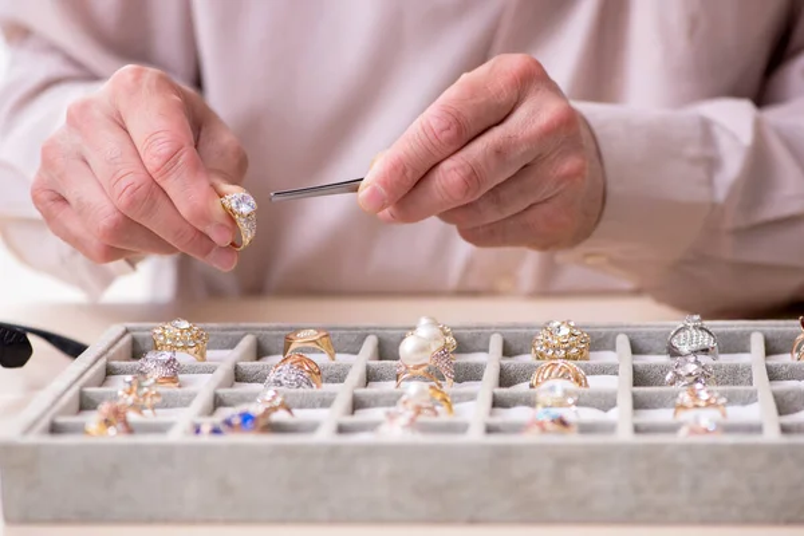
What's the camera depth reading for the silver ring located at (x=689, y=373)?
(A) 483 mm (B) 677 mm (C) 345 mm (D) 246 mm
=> B
